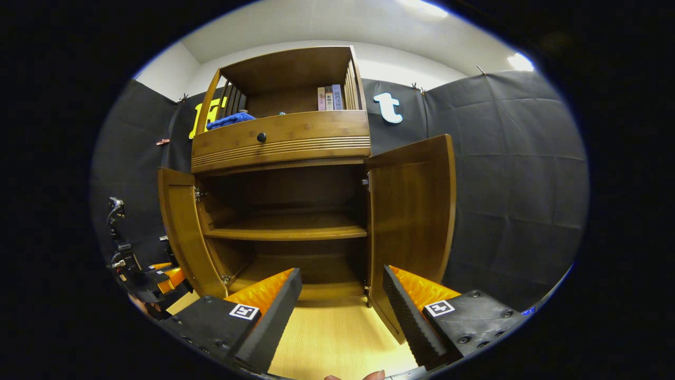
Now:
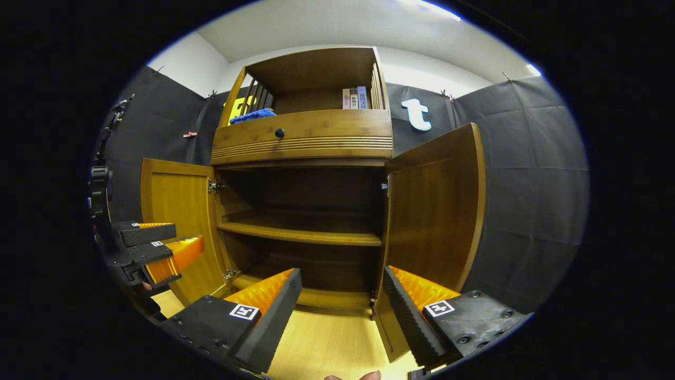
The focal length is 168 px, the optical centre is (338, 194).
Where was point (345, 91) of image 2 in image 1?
[320, 89]
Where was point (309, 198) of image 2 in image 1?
[289, 197]
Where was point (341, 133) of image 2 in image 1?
[321, 134]
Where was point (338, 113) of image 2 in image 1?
[317, 115]
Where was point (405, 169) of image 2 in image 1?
[385, 167]
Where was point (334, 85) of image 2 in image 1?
[308, 83]
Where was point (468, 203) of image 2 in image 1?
[443, 199]
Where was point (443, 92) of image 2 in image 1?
[414, 85]
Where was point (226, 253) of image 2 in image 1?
[218, 259]
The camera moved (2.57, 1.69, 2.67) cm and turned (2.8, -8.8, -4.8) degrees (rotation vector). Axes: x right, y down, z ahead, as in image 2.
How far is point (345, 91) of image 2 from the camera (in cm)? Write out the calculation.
Same point in image 1: (320, 89)
Lens distortion: too large to triangulate
Depth ≈ 62.3 cm
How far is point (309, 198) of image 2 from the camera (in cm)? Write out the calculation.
Same point in image 1: (289, 197)
Lens distortion: small
With the camera's turn undone = (289, 197) rotated by (-2.8, 8.8, 4.8) degrees = (316, 202)
Shift in x = 316 - 309 = 7 px, too small to triangulate
Depth ≈ 82.9 cm
